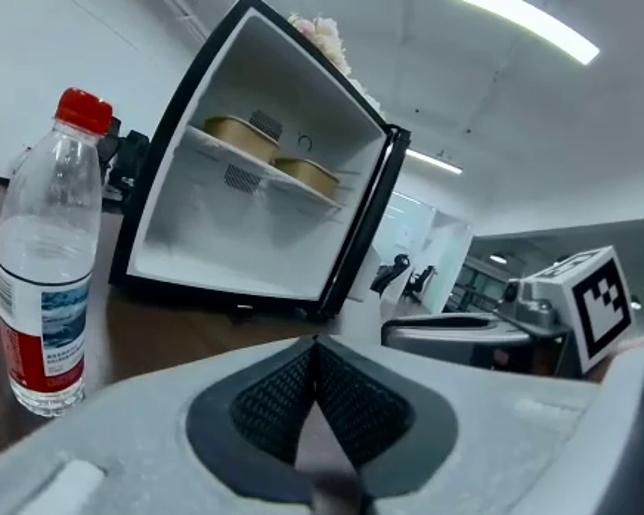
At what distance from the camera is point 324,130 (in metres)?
0.53

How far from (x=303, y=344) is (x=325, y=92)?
449 millimetres

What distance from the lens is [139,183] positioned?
21.8cm

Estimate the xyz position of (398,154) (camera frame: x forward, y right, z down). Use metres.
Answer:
(0.464, 0.178, -0.235)

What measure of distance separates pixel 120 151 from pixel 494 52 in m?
4.83

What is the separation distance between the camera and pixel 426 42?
6.705 ft

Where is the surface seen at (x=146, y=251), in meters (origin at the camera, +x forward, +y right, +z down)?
(0.315, -0.291, -0.002)

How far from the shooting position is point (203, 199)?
459 mm

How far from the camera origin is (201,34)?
77.98 inches

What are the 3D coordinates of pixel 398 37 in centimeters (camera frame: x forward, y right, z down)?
(214.8, 110.7, -304.0)

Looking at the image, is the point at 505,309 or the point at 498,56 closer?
the point at 505,309

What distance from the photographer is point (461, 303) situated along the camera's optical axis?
507.7cm

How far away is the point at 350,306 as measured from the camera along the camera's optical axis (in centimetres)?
74.2

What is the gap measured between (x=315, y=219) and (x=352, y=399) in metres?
0.51

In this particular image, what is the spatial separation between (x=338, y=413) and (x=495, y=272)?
6540 millimetres

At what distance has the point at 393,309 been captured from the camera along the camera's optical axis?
426.0 centimetres

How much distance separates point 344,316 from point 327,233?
249 mm

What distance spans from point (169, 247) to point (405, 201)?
16.376ft

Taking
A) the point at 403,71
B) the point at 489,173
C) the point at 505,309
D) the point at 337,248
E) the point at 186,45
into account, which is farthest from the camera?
the point at 489,173

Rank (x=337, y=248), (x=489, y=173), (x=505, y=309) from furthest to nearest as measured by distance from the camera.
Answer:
(x=489, y=173)
(x=337, y=248)
(x=505, y=309)

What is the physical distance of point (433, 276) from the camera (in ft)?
17.05
